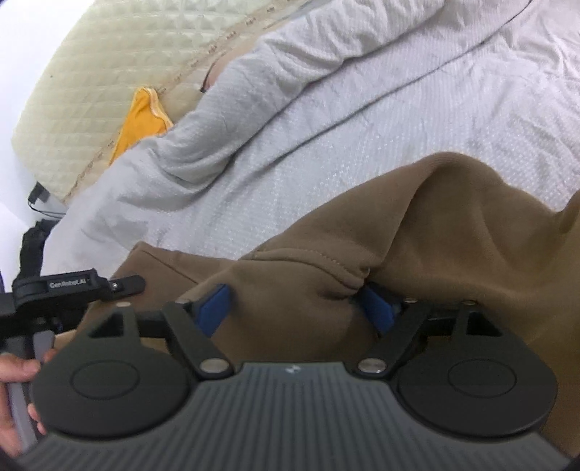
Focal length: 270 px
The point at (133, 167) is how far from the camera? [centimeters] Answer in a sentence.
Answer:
It's 35.4 cm away.
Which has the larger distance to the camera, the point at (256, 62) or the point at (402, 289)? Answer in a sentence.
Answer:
The farther one is the point at (256, 62).
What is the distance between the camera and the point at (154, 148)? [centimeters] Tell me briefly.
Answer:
About 34.1 cm.
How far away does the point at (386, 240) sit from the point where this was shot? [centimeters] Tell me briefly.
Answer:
Estimated at 10.8 cm.
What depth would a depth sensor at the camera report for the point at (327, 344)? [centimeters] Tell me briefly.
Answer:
Roughly 10.8 cm.
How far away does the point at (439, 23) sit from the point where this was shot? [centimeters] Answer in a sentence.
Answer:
It's about 26.8 cm away.
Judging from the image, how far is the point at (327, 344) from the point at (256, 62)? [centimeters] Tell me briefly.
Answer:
29.5 cm or so.
